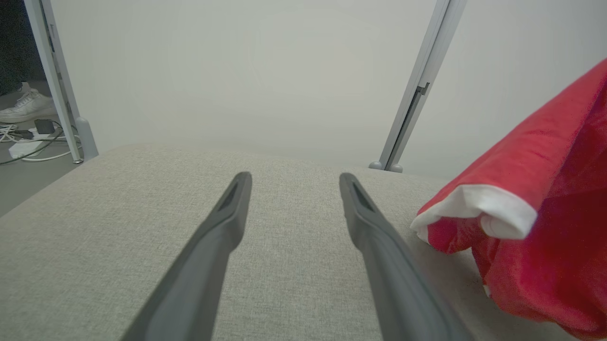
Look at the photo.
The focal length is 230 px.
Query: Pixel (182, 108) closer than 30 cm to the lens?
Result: No
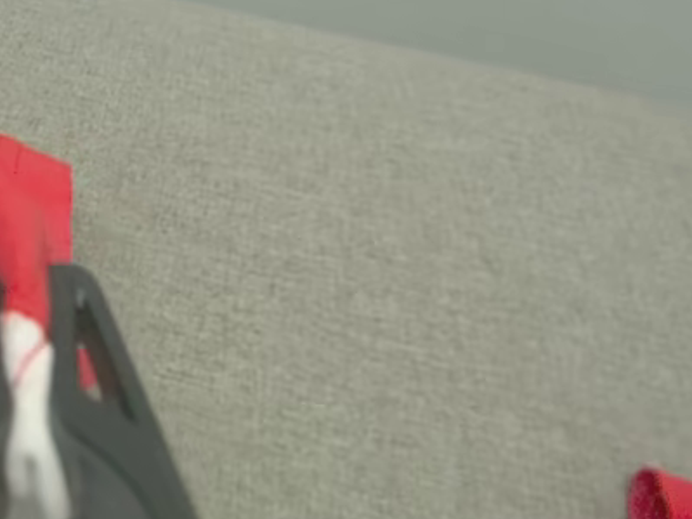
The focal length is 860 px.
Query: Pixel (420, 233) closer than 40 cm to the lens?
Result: Yes
